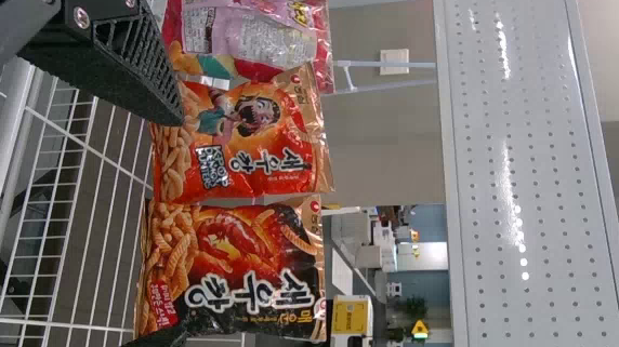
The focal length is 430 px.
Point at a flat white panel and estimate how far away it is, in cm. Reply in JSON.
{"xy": [530, 238], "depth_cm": 49.1}
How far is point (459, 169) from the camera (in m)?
0.525
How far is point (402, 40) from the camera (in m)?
1.800
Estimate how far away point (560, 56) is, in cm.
55.5
